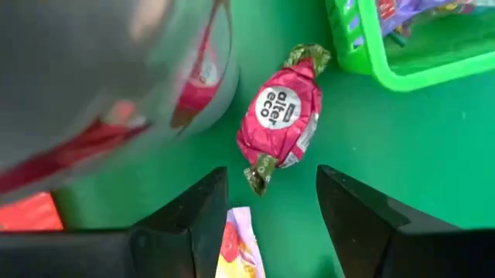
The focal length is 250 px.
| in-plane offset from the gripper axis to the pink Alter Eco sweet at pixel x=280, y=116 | right: 0.5 centimetres, then up: 2.5 centimetres |
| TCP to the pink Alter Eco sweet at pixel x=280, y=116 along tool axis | 1.4 centimetres |
